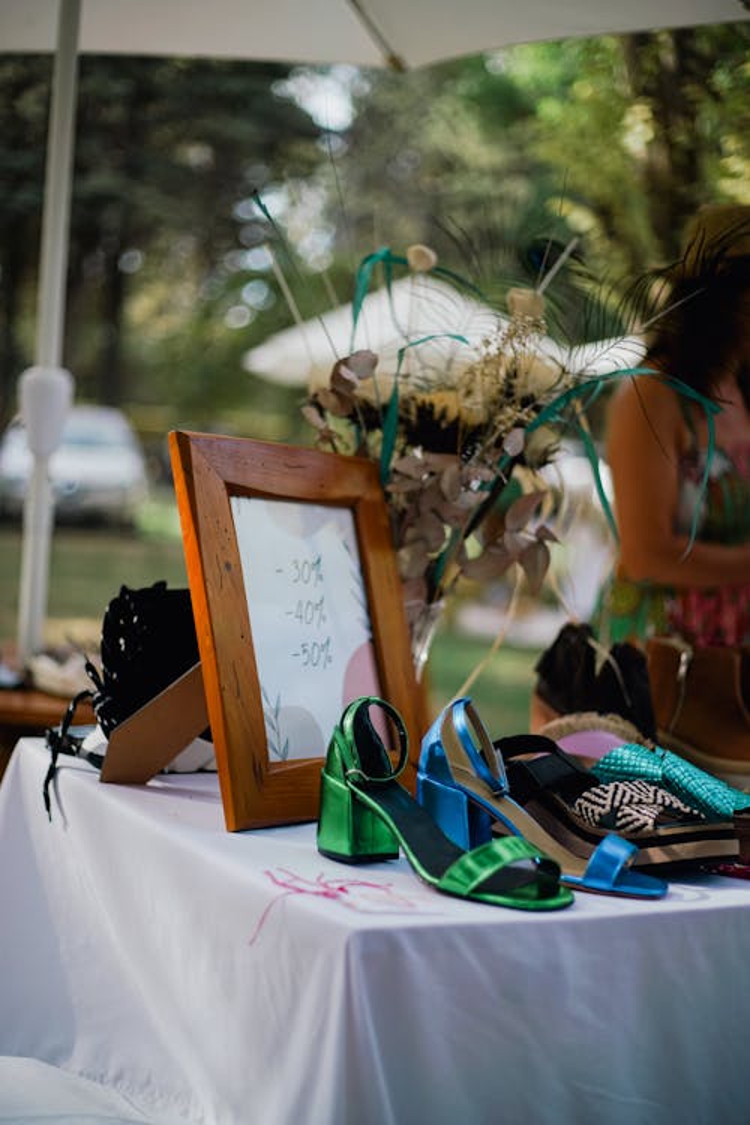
The wooden picture frame at pixel (287, 611) — depth, in m?
Answer: 1.71m
is the blue high heel sandal at pixel (489, 801) closer than 3m to the camera
Yes or no?
Answer: yes
Out of the surface at (453, 935) and the surface at (95, 804), which is closer in?
Answer: the surface at (453, 935)
From this vantage point, how far off is the green high heel sandal at pixel (405, 825), in m?
Answer: 1.50m
Tell me how far it is between the green high heel sandal at pixel (405, 825) and the wooden picture frame at pixel (287, 611). Measure in m.
Answer: 0.29m
Need to know the nearer one: the surface at (56, 837) or the surface at (533, 944).
Answer: the surface at (533, 944)
